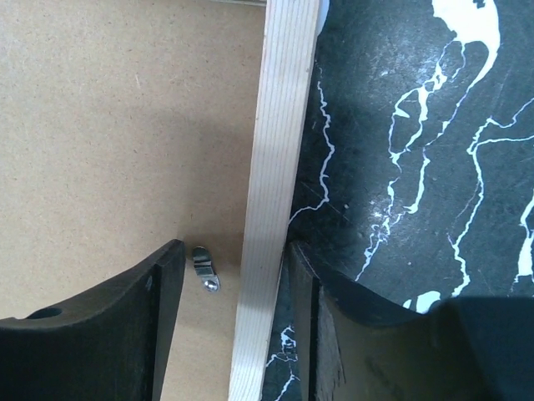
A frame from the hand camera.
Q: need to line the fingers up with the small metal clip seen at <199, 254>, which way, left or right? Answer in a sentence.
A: For alignment with the small metal clip seen at <199, 254>, the direction of travel is left.
